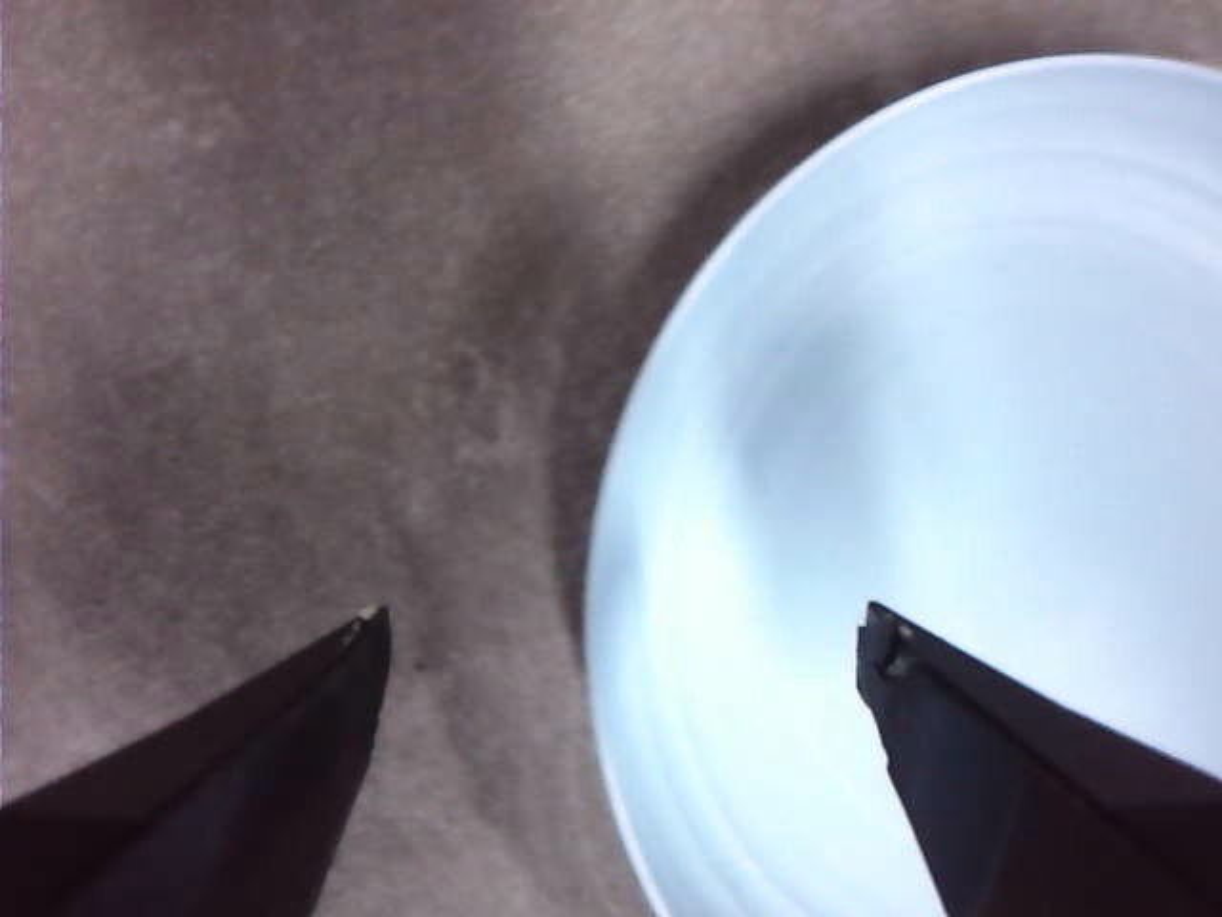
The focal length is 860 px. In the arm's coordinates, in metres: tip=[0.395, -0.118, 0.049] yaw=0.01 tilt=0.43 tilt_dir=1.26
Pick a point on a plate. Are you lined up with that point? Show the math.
Plate: at (927, 396)
Where the gripper would land: (608, 616)
Offset right in the image: about 0.067 m
Offset up in the image: about 0.041 m
Image right, in the arm's axes = (cos(yaw), sin(yaw)) = (cos(0.01), sin(0.01)) = (1.000, 0.010)
Image up, in the arm's axes = (-sin(yaw), cos(yaw)) = (-0.010, 1.000)
Move = offset right * image right + offset up * image up = 0.067 * (1.000, 0.010) + 0.041 * (-0.010, 1.000) = (0.067, 0.042) m
Goal = tip + move = (0.395, -0.118) + (0.067, 0.042) = (0.462, -0.076) m
Length of the move = sqrt(0.067^2 + 0.042^2) = 0.079 m
Lined up (within 0.02 m)? 0.079 >= 0.02, so no
